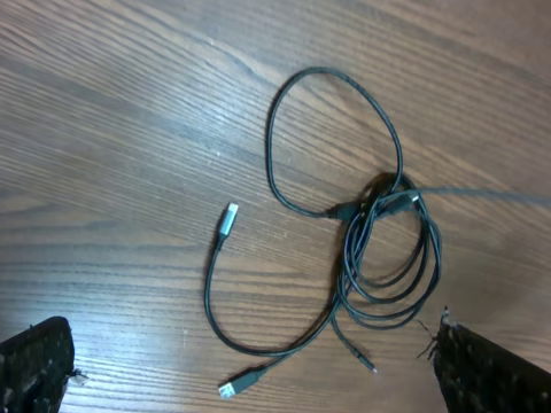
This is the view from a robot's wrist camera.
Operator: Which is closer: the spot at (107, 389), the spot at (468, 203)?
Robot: Looks like the spot at (107, 389).
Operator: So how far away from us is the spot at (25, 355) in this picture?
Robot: Maybe 2.9 inches.
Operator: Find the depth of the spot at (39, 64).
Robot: Roughly 10.1 inches.
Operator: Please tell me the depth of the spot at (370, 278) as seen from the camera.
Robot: Looks like 15.5 inches.
